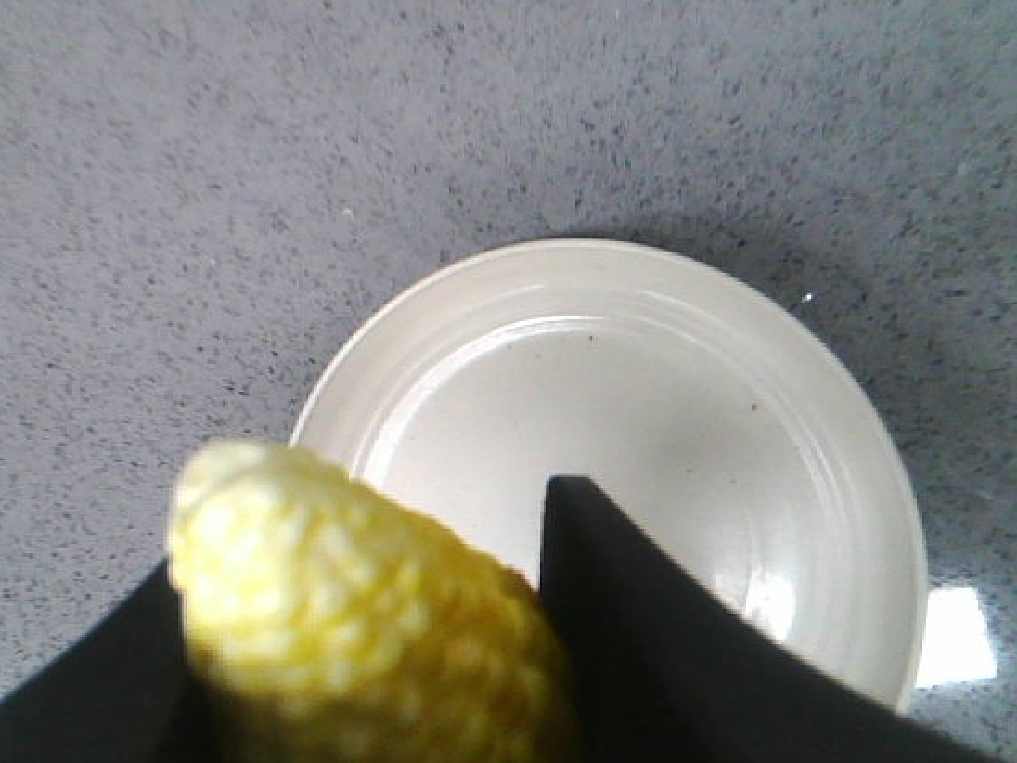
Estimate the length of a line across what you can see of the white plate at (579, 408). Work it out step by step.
Real size ≈ 18.0 cm
Edges: (359, 331), (919, 528)
Size in pixels = √((919 - 359)² + (528 - 331)²) = 594 px
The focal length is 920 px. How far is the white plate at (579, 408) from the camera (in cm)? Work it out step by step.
Distance = focal length × real size / size in pixels = 920 × 18.0 / 594 = 27.9 cm
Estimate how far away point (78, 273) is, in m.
0.398
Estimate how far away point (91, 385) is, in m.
0.388
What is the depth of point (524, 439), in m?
0.318
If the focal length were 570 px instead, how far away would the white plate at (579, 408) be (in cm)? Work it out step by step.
Distance = focal length × real size / size in pixels = 570 × 18.0 / 594 = 17.3 cm
